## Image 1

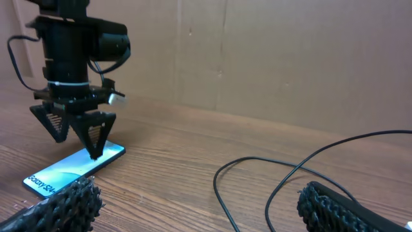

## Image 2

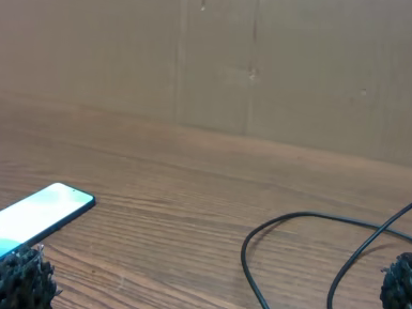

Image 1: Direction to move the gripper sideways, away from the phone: right.
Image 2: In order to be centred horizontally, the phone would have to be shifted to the right.
